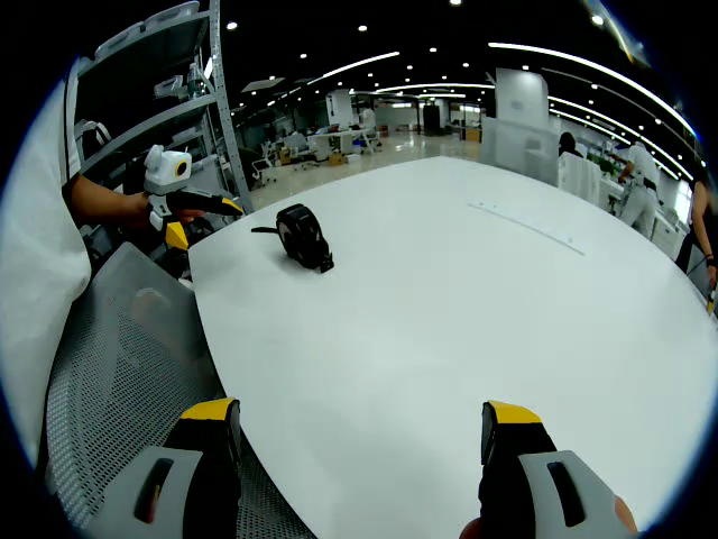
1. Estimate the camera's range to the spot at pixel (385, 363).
20.6 cm
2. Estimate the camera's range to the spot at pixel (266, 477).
13.6 cm
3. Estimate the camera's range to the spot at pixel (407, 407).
17.2 cm
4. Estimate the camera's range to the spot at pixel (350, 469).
13.7 cm
